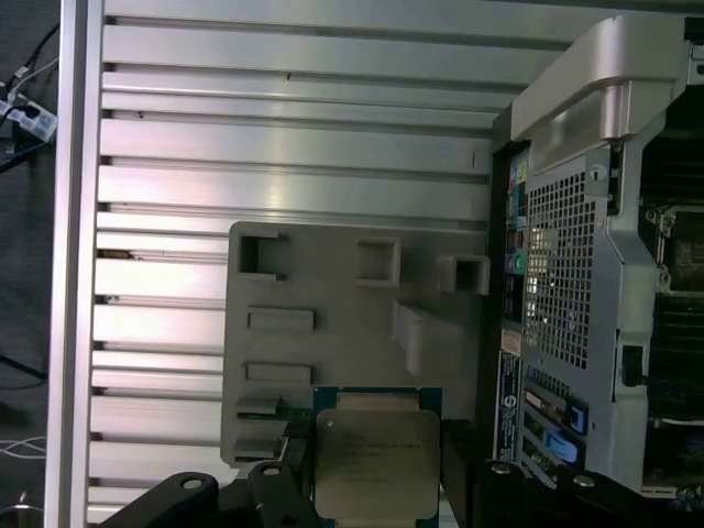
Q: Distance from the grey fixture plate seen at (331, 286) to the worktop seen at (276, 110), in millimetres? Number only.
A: 157
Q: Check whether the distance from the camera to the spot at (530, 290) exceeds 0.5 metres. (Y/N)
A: N
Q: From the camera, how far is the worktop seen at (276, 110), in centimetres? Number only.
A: 37.0
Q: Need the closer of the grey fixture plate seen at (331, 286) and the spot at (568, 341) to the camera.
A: spot at (568, 341)
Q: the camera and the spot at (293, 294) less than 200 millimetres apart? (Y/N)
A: N
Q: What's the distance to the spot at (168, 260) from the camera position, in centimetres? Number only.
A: 37.2
